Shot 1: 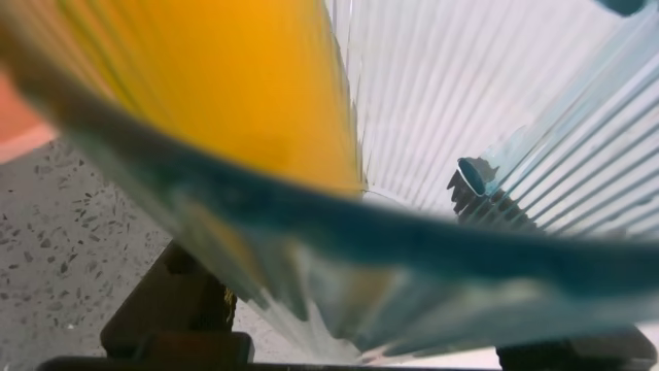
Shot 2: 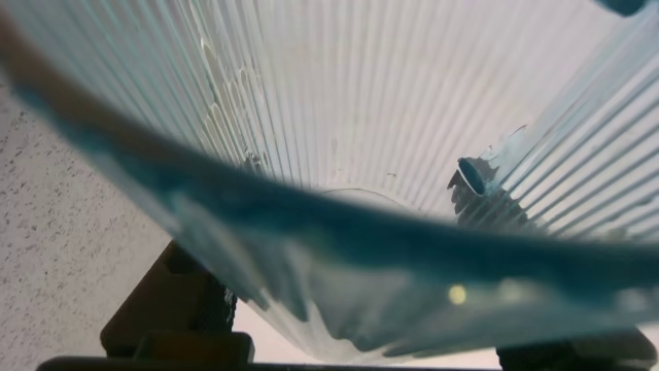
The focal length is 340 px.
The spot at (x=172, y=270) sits 3.1 in from the camera.
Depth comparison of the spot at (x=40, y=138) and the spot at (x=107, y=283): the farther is the spot at (x=107, y=283).
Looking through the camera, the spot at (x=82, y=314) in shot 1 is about 5.6 in away.
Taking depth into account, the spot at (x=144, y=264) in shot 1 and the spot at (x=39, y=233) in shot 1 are 2.2 in apart.
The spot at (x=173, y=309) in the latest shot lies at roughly 2.8 in from the camera.
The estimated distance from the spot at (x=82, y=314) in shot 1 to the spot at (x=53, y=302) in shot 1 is 0.6 in.
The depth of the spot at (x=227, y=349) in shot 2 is 2.4 in.
